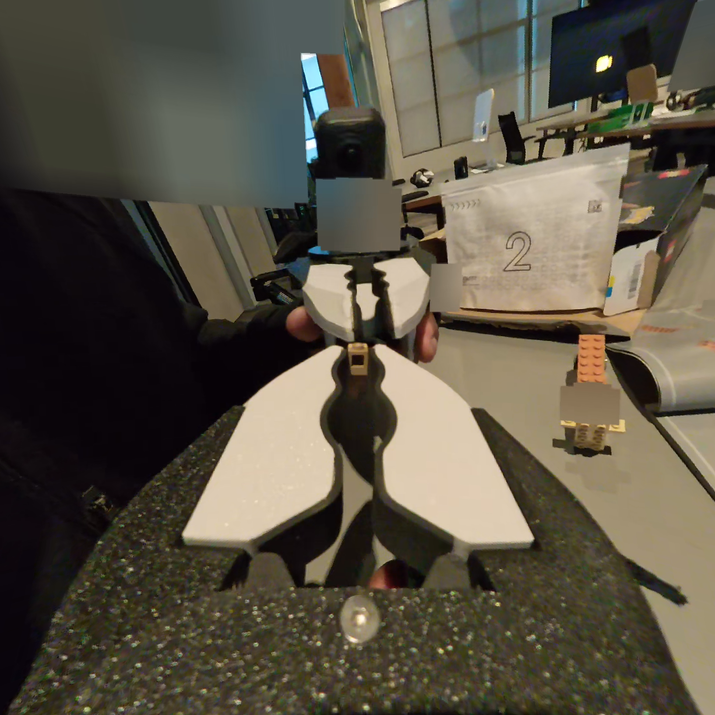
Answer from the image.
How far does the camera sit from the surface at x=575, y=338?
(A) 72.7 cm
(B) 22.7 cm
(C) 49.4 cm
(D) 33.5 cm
D
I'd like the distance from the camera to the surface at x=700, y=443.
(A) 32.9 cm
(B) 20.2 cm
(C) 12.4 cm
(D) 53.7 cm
B
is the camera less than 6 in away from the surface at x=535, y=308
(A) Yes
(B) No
B
